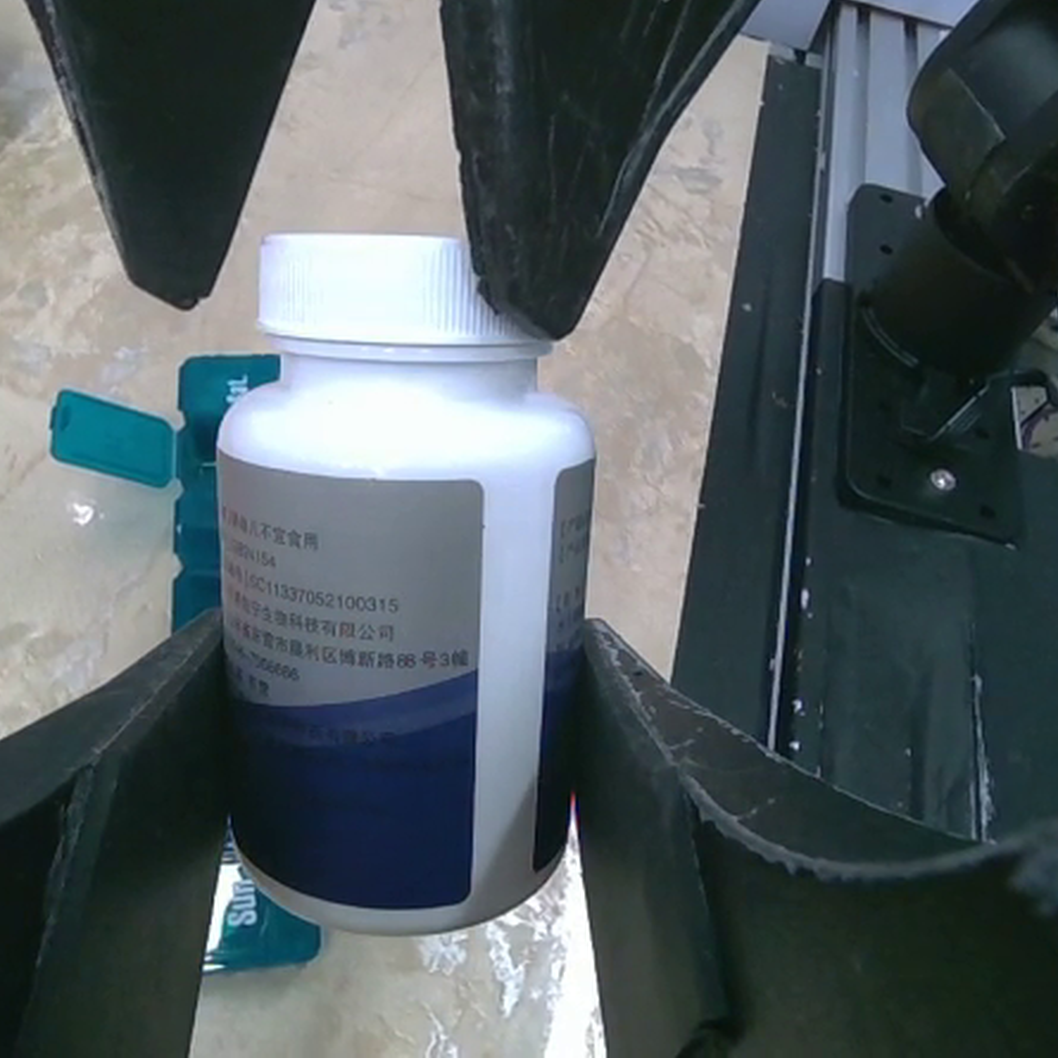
Edge to edge, how wide is the small white bottle at (407,488), in m?
=> 0.045m
Quick one: depth of the small white bottle at (407,488), in m?
=> 0.102m
Report the longest visible dimension of the small white bottle at (407,488). Give it in m.
=> 0.085m
How far is the small white bottle at (407,488) to the white cap at (329,286), in m?
=> 0.025m
